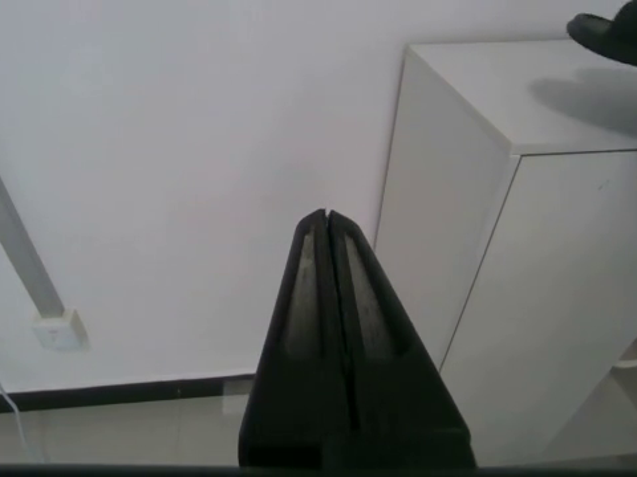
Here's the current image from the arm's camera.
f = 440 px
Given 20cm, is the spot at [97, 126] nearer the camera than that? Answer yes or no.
No.
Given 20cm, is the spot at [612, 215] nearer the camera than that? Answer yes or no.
No.
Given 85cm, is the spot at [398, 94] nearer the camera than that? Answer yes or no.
Yes.
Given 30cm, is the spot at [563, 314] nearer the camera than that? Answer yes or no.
No.
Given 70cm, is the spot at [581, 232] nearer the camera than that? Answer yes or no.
Yes.
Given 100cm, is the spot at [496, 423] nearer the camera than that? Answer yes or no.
Yes.
